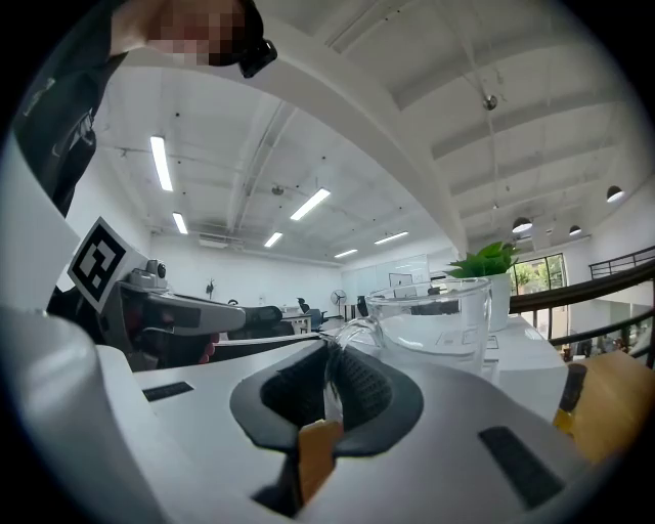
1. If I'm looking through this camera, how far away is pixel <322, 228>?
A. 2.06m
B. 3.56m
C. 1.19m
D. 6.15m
D
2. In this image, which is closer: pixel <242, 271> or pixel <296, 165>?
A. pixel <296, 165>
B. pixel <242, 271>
A
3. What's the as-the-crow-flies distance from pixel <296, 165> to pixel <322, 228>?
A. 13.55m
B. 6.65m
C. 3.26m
C
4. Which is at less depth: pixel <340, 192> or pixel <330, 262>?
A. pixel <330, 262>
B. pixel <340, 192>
B
